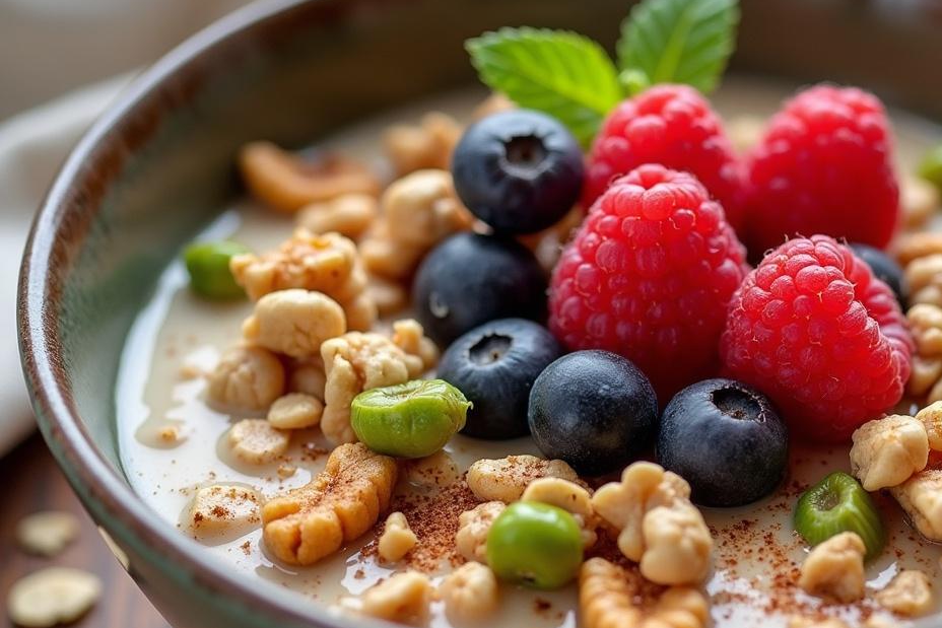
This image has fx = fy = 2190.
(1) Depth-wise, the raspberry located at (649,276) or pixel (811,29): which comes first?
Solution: the raspberry located at (649,276)
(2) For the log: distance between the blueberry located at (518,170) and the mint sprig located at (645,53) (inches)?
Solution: 1.6 in
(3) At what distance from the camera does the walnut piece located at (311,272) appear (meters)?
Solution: 0.260 m
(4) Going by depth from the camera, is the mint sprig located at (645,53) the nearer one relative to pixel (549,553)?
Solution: no
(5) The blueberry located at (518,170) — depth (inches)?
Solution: 10.3 in
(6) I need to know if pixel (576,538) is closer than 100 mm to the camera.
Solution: no
